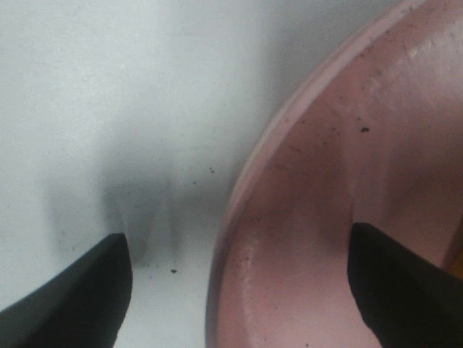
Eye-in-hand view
Q: Which side would I find the round pink plate at pixel [346, 181] on relative to my fingers, left or right?
A: right
Q: How far forward is the round pink plate at pixel [346, 181], measured from the fingertips along where the gripper points?
A: 0.006 m
